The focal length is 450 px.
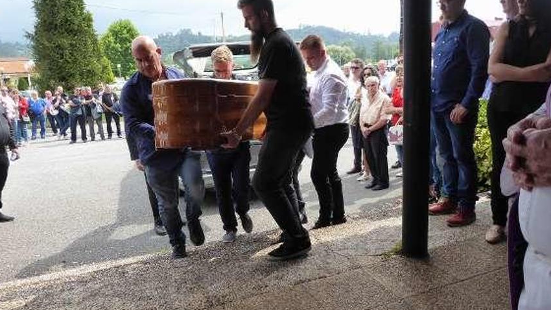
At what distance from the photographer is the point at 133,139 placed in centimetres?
393

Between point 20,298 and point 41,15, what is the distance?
28421 millimetres

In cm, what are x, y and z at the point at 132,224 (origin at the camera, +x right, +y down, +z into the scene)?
(-175, 85, 555)

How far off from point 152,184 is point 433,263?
2.19 meters

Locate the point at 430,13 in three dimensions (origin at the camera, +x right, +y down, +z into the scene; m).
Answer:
(0.94, -0.85, 2.74)

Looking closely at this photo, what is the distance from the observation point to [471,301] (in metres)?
2.42

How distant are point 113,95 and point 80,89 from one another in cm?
127

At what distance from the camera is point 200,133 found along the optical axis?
2.92 meters

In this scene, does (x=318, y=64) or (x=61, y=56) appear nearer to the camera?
(x=318, y=64)

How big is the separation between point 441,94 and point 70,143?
46.3 ft

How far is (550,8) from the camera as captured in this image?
2771mm

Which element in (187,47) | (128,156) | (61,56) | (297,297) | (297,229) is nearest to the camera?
(297,297)

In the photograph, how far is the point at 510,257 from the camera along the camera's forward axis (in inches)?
56.6

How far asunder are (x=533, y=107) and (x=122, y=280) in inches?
115

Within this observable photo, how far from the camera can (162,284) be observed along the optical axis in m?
2.89

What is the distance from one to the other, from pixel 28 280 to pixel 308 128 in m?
2.52

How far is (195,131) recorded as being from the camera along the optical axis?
291 cm

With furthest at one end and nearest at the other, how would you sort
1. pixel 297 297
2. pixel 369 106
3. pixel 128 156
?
pixel 128 156 > pixel 369 106 > pixel 297 297

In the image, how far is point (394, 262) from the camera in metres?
2.91

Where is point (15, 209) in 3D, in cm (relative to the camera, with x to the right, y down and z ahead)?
(-381, 80, 662)

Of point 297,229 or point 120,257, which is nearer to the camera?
point 297,229

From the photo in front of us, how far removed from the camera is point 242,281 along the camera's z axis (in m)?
2.82

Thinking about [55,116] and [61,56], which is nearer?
[55,116]
